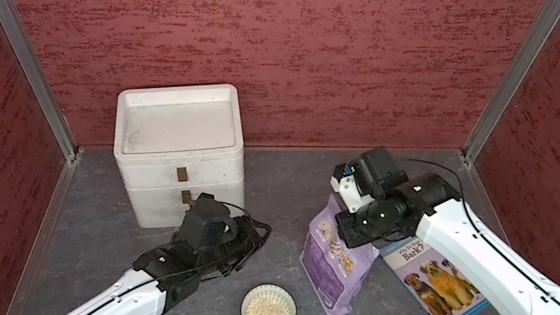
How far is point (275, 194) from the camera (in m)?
1.136
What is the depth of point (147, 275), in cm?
57.0
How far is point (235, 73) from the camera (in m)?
1.066
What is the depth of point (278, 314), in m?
0.863
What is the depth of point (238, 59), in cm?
103.3
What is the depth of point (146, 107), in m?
0.984
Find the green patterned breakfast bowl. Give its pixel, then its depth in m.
(267, 310), 0.866 m
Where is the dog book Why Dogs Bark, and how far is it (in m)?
(438, 296), 0.926 m
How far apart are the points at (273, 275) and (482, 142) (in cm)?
74.4
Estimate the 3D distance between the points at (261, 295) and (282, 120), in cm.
51.2
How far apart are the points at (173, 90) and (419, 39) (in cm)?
59.2
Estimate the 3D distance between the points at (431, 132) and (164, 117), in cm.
77.4
